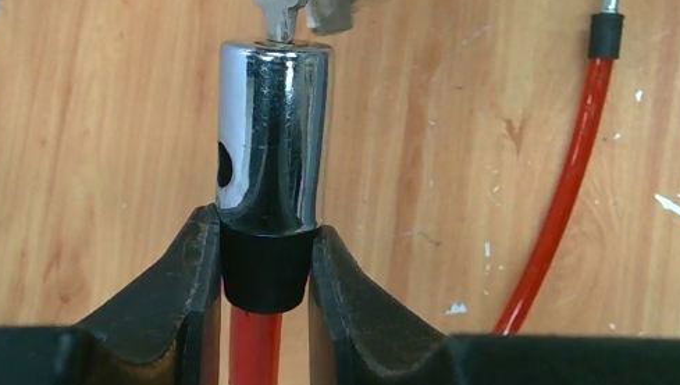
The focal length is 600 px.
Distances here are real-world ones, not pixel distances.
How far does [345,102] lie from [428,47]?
68mm

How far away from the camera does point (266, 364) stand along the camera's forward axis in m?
0.143

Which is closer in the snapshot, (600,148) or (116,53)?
(600,148)

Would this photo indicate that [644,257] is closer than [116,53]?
Yes

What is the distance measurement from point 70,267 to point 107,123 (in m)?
0.130

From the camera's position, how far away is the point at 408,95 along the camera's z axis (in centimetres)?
41.4

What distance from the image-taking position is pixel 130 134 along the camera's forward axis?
0.492 m

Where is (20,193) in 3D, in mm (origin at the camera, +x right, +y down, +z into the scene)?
(-298, 2, 529)

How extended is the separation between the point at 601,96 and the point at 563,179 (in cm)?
5.4

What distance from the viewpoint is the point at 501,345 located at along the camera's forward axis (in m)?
0.038

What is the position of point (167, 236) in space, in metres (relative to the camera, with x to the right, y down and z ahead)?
(-0.139, 0.036, 0.472)

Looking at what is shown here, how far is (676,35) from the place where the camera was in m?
0.363

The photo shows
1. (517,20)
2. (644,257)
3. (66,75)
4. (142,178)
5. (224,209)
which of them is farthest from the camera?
(66,75)

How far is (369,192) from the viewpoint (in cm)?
41.9

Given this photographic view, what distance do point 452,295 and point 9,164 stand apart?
1.375 ft

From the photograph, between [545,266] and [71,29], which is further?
[71,29]

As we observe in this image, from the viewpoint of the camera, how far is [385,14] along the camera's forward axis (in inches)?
16.66

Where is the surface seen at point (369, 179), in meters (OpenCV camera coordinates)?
(0.019, -0.009, 0.420)

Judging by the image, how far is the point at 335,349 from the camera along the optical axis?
0.085 m

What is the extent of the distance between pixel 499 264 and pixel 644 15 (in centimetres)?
17.1

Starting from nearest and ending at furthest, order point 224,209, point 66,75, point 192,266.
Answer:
1. point 192,266
2. point 224,209
3. point 66,75

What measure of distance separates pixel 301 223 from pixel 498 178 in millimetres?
283

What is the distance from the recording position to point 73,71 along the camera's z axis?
519 mm
